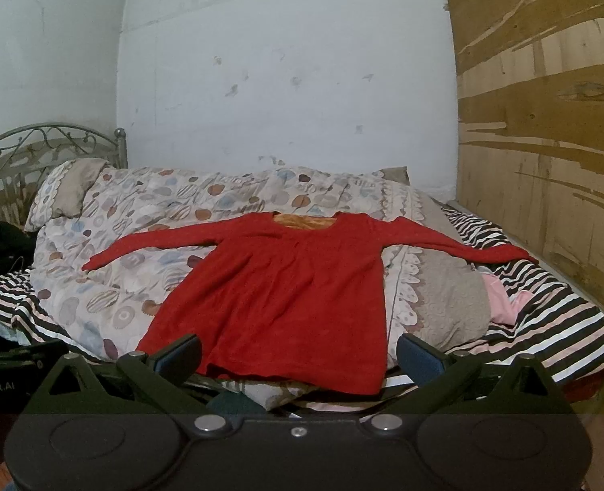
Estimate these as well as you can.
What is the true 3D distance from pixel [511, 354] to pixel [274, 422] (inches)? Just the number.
17.5
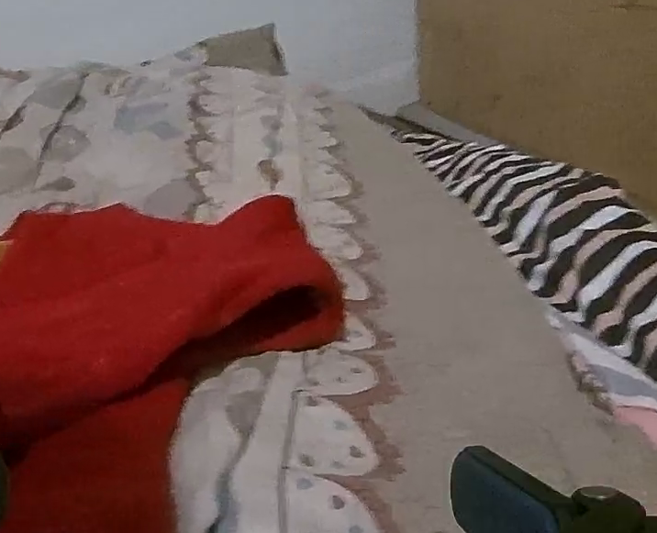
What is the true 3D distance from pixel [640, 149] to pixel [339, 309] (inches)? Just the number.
26.0
